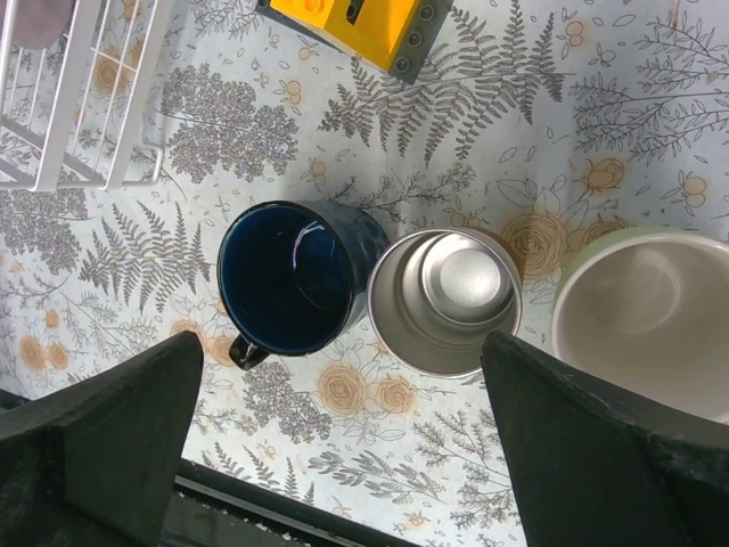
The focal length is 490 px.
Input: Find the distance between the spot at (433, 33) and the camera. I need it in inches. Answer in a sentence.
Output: From where the picture was taken, the spot at (433, 33) is about 12 inches away.
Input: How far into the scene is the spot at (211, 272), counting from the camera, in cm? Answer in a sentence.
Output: In camera coordinates, the spot at (211, 272) has a depth of 40 centimeters.
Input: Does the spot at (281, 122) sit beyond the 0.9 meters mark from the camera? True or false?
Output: False
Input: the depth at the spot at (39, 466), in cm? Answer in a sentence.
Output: The depth of the spot at (39, 466) is 7 centimeters.
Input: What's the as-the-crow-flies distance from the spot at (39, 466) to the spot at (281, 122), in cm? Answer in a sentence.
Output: The direct distance between the spot at (39, 466) and the spot at (281, 122) works out to 32 centimeters.
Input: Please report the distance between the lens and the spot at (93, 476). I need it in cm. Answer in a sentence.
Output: The estimated depth of the spot at (93, 476) from the camera is 8 centimeters.
